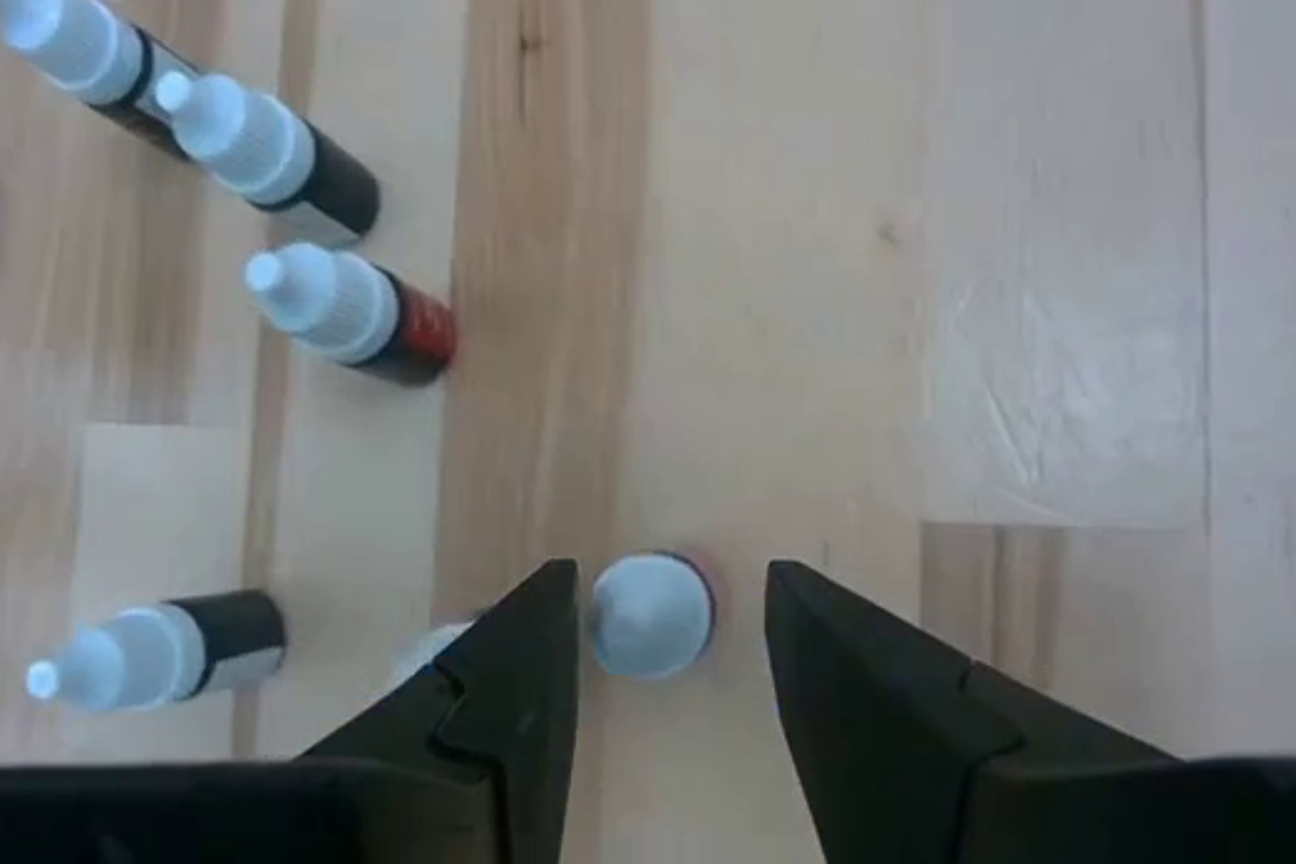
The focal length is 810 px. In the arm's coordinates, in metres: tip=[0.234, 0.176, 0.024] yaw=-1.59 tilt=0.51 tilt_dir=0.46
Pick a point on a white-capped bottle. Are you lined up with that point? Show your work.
White-capped bottle: pixel (649, 612)
Going straight down, the gripper lands at: (682, 583)
Error right in the image ≈ -0.004 m
Error up in the image ≈ -0.004 m
Image right, in the arm's axes = (cos(yaw), sin(yaw)) = (cos(-1.59), sin(-1.59)) = (-0.019, -1.000)
Image up, in the arm's axes = (-sin(yaw), cos(yaw)) = (1.000, -0.019)
Move = error right * image right + error up * image up = -0.004 * (-0.019, -1.000) + (-0.004) * (1.000, -0.019) = (-0.004, 0.004) m
Goal = tip + move = (0.234, 0.176) + (-0.004, 0.004) = (0.230, 0.180) m
Distance to move = sqrt((-0.004)^2 + 0.004^2) = 0.006 m
Lined up (within 0.02 m)? 0.006 < 0.02, so yes
